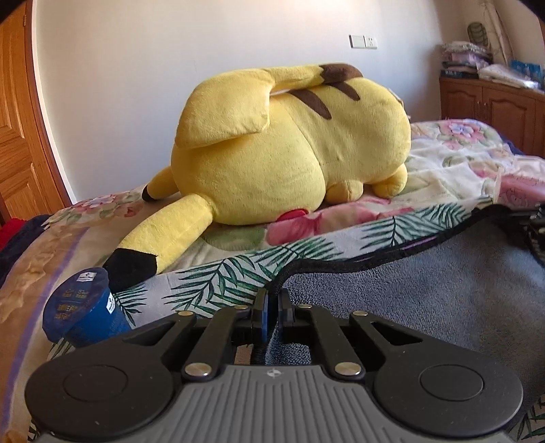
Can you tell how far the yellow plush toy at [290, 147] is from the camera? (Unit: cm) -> 30.9 centimetres
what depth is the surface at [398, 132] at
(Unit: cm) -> 33.0 centimetres
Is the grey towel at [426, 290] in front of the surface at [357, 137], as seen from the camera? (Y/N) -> Y
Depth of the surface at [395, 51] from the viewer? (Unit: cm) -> 108.0 centimetres
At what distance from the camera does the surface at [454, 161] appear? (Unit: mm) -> 457 millimetres
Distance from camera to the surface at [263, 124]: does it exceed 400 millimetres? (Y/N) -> N
